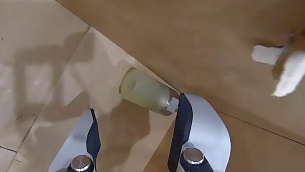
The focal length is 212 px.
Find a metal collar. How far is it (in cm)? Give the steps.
Location: (146, 96)
Edge pixels: (143, 107), (155, 79)
Size in pixels = √((155 − 143)² + (107 − 79)²) = 30 px
Real size ≈ 2.4 cm
Depth = focal length × real size / size in pixels = 212 × 2.4 / 30 = 17.0 cm
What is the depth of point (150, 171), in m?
0.210
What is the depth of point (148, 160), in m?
0.213
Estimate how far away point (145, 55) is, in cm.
15.0
